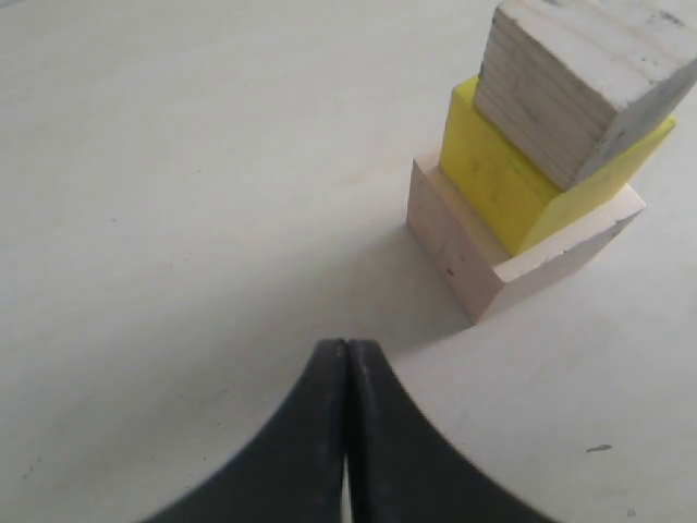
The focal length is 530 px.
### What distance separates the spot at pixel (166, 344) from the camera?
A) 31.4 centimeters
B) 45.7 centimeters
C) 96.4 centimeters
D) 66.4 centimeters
A

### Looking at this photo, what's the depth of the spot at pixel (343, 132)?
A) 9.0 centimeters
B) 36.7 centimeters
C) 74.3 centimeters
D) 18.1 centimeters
B

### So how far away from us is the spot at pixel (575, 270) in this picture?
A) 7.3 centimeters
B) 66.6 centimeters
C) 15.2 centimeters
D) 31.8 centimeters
D

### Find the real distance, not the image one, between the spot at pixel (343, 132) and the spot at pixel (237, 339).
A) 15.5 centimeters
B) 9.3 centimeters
A

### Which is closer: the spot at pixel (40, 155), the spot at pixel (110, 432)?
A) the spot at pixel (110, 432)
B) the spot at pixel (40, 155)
A

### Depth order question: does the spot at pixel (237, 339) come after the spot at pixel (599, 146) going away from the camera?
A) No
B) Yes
B

